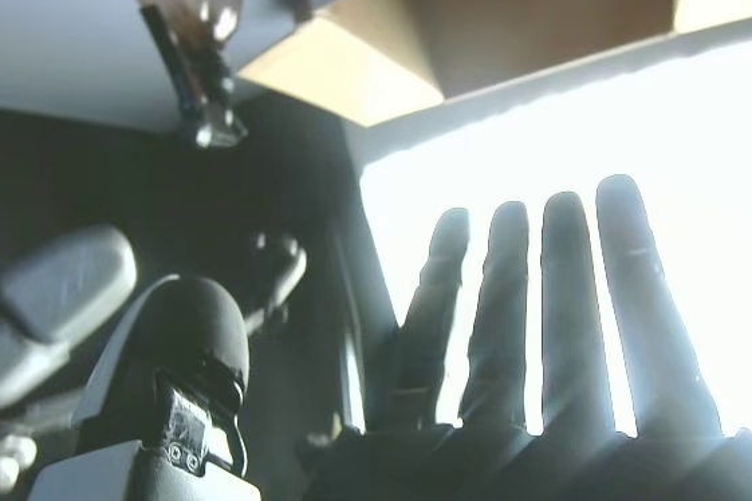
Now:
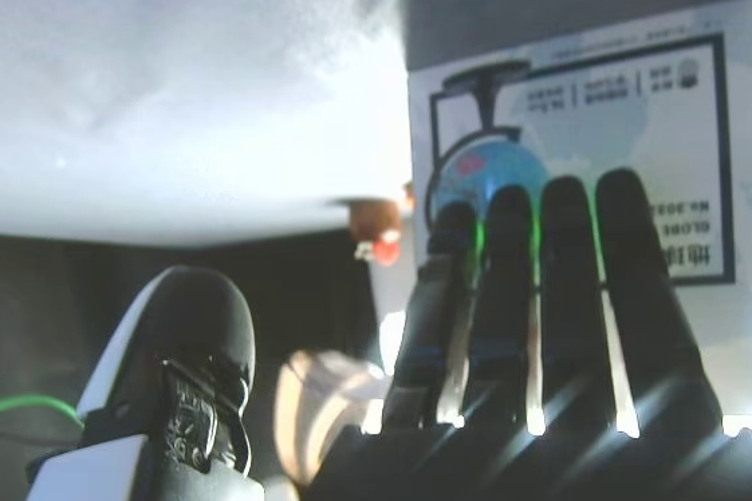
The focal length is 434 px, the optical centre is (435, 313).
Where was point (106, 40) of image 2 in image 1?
out of view
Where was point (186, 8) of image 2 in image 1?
out of view
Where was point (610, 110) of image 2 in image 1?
out of view
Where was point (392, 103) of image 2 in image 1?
out of view
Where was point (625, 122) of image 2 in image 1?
out of view
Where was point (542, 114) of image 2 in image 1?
out of view
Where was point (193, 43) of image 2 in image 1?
out of view
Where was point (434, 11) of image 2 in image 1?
out of view
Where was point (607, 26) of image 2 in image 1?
out of view
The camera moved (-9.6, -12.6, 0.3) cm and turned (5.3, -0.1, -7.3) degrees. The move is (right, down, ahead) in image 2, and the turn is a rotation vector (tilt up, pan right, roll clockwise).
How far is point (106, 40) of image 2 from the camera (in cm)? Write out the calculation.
Same point in image 1: out of view, so can't triangulate
Depth ~ 17.6 cm
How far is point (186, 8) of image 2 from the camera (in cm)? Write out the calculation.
Same point in image 1: out of view, so can't triangulate
Depth ~ 15.9 cm
